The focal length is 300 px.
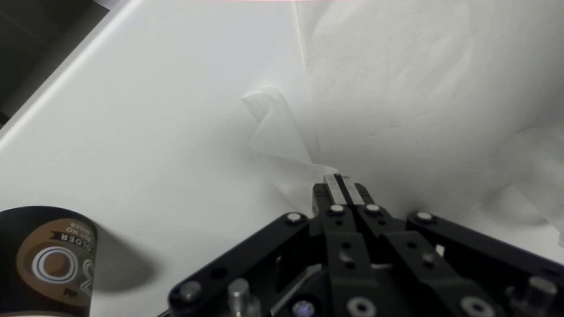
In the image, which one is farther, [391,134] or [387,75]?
[391,134]

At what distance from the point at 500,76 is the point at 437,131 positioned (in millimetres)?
78

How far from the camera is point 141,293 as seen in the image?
0.39 m

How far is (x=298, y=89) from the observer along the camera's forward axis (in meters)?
0.24

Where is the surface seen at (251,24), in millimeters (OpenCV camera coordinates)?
(-17, -88, 197)

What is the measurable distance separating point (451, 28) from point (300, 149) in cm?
16.1

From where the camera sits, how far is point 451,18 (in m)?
0.24

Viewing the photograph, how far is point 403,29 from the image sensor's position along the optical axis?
23.5 centimetres

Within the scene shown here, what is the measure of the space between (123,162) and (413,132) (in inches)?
11.36

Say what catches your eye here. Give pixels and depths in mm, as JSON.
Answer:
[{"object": "black mug", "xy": [57, 264], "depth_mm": 222}]

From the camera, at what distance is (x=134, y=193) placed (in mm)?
267

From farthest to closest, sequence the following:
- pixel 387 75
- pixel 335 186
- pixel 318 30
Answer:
pixel 387 75 → pixel 318 30 → pixel 335 186

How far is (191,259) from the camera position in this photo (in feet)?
1.20

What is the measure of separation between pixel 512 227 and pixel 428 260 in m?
0.56

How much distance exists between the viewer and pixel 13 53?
336 millimetres

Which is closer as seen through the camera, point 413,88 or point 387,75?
point 387,75

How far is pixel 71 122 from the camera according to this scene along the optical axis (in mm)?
207

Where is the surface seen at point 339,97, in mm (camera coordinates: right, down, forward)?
(54, -52, 263)
